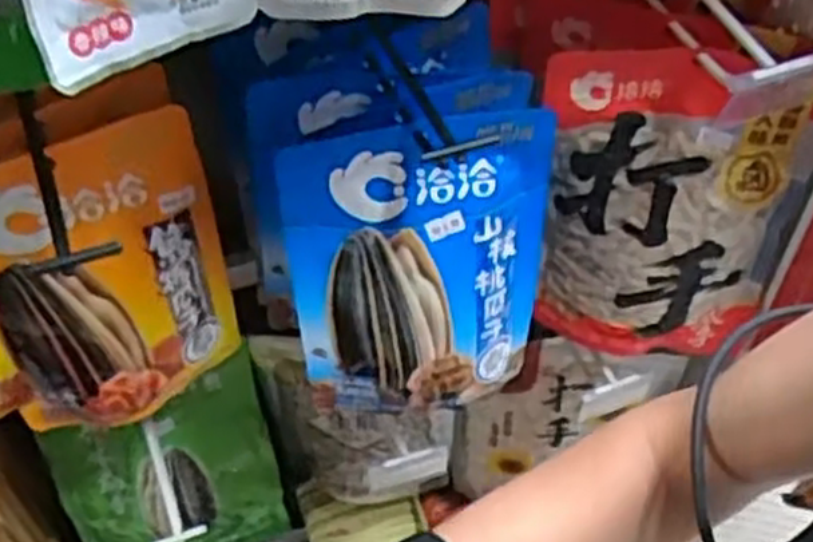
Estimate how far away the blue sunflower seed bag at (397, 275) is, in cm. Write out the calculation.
Edges: (420, 122), (420, 401)
Actual size: about 16.3 cm
Size in the image = 401 - 122 = 279 px
Focal length: about 1000 px
Depth = focal length * actual size / size in the image = 1000 * 16.3 / 279 = 58.4 cm
